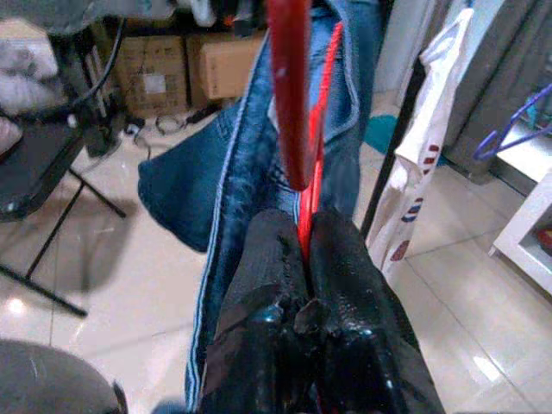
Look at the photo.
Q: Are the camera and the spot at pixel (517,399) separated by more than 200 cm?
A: no
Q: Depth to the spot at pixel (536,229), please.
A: around 110.7 cm
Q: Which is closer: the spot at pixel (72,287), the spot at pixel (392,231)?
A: the spot at pixel (392,231)
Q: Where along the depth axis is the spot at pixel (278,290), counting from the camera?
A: around 6.2 cm
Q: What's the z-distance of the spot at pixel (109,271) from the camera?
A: around 107.6 cm
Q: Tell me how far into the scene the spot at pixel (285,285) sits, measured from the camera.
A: around 6.3 cm
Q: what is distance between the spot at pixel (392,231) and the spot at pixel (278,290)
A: around 66.2 cm
